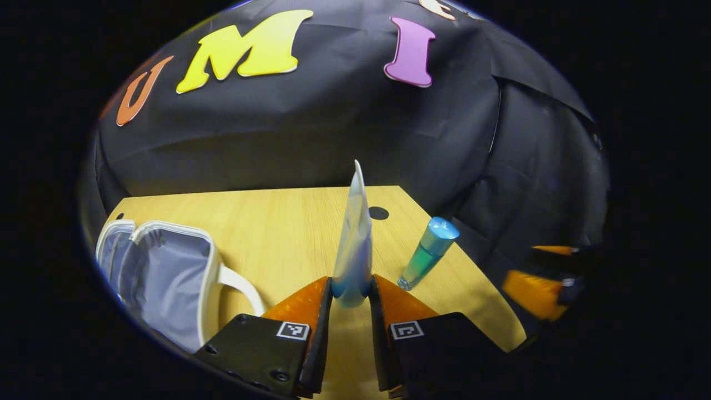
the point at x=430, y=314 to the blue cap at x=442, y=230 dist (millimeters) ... 112
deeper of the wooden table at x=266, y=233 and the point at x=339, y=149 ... point at x=339, y=149
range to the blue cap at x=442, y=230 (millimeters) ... 168
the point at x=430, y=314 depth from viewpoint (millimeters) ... 75
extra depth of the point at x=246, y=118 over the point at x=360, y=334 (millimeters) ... 143
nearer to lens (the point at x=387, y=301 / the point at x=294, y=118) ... point at x=387, y=301
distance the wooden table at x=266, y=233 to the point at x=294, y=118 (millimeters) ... 298
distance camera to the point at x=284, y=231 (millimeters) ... 328
